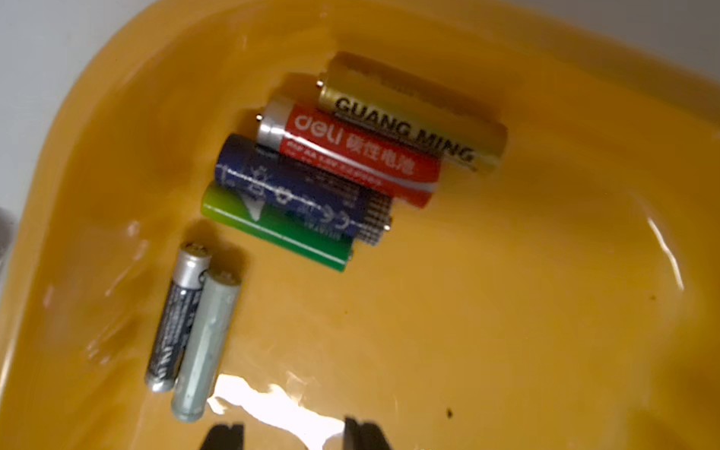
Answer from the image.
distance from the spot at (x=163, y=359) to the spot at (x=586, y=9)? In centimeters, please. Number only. 14.5
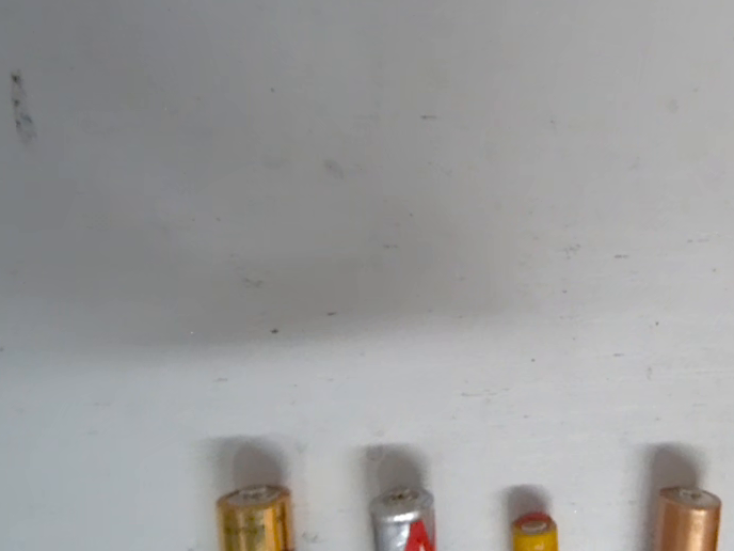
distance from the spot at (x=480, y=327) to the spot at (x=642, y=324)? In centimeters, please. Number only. 3.6
